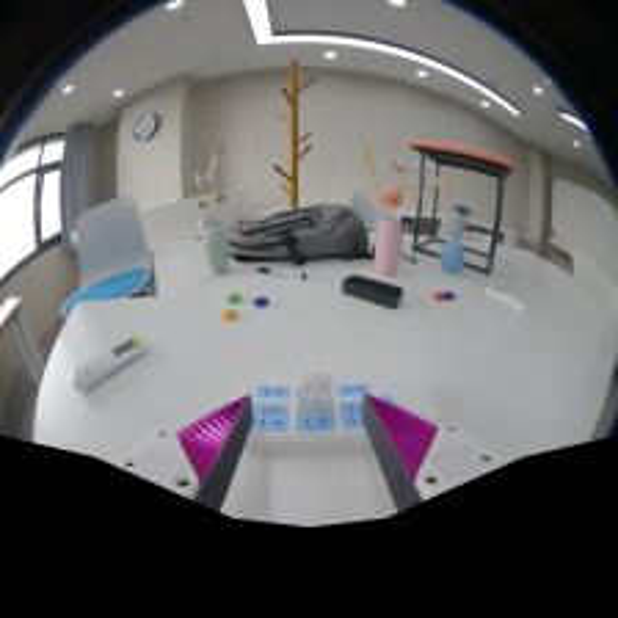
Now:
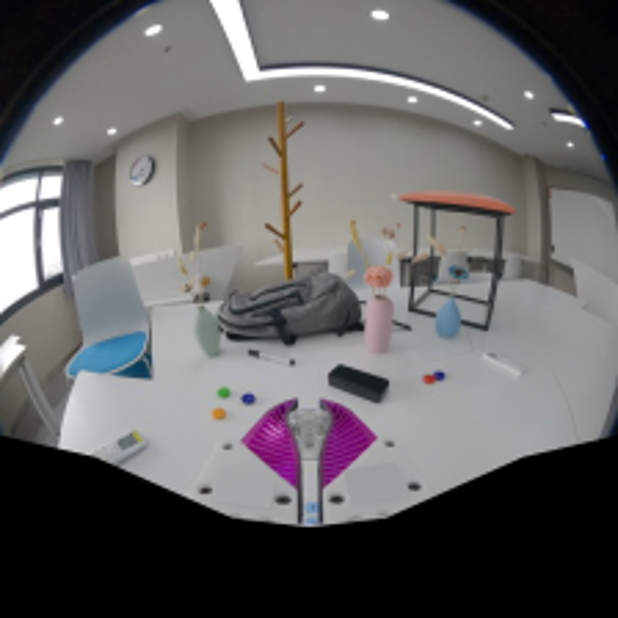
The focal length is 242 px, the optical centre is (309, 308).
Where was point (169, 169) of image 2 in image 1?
[174, 125]
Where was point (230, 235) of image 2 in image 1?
[231, 188]
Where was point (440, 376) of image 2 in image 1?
[449, 296]
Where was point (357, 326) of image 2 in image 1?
[364, 255]
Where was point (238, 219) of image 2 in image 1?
[241, 172]
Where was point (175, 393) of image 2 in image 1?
[181, 303]
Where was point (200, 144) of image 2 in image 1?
[205, 102]
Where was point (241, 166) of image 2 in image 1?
[246, 122]
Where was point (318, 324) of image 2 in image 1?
[328, 246]
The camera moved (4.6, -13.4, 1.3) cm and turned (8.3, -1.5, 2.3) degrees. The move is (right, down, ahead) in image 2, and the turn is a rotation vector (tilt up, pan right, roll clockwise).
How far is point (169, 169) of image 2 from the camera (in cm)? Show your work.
In image 1: (174, 125)
Lens distortion: too large to triangulate
Estimated depth ≈ 191.7 cm
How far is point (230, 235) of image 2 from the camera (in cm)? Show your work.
In image 1: (231, 188)
Lens distortion: too large to triangulate
Estimated depth ≈ 260.2 cm
